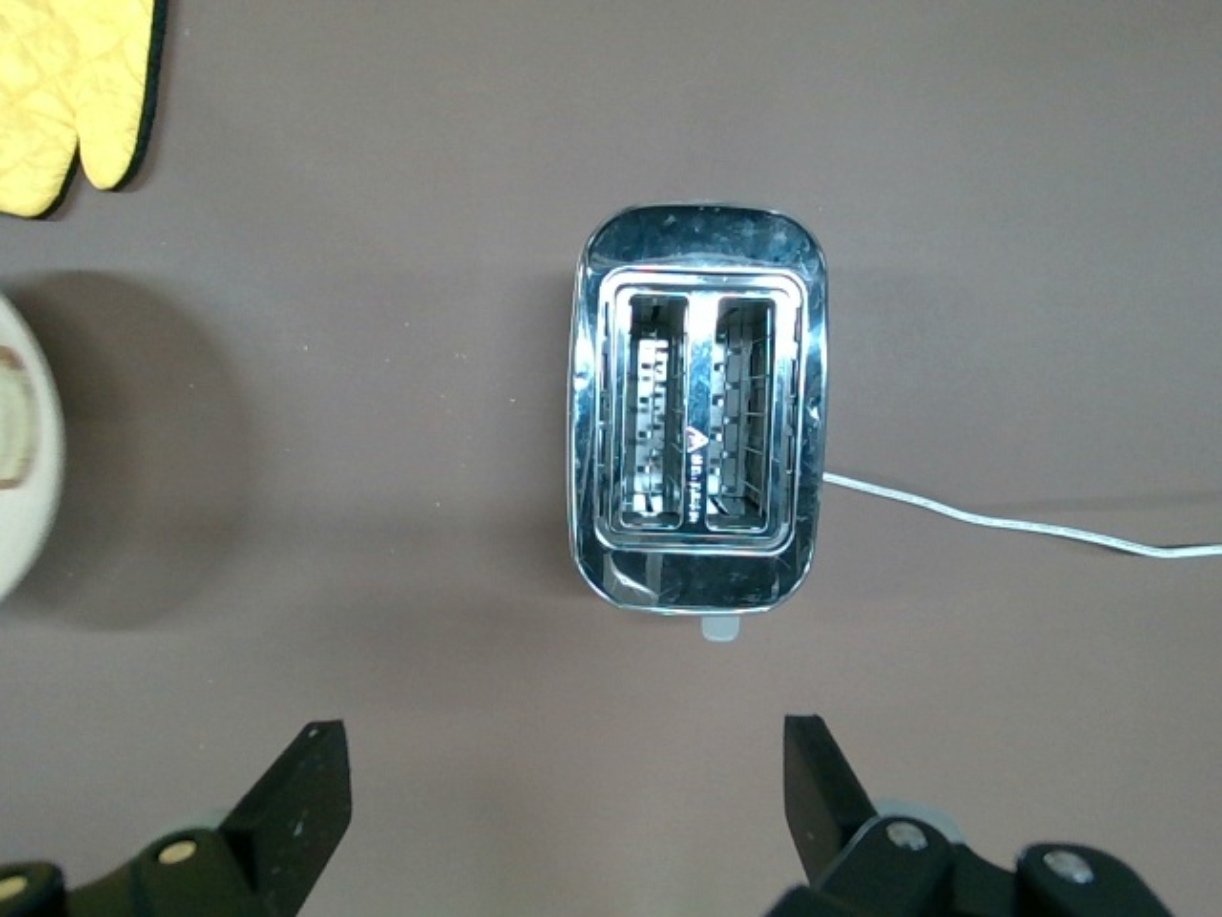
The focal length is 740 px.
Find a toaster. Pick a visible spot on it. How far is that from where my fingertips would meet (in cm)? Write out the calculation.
Where the fingertips would meet: pixel (566, 730), depth: about 16.4 cm
Toaster: pixel (697, 411), depth: about 44.1 cm
Ahead = object depth - fingertip depth = 44.1 - 16.4 = 27.7 cm
Right of the fingertips: about 6.0 cm
Down from the fingertips: about -8.9 cm
Straight-line distance = sqrt(ahead^2 + right^2 + down^2) = sqrt(27.7^2 + 6.0^2 + (-8.9)^2) = 29.7 cm
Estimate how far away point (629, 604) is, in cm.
45.1
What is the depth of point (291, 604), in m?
0.642
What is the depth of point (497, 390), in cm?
62.4
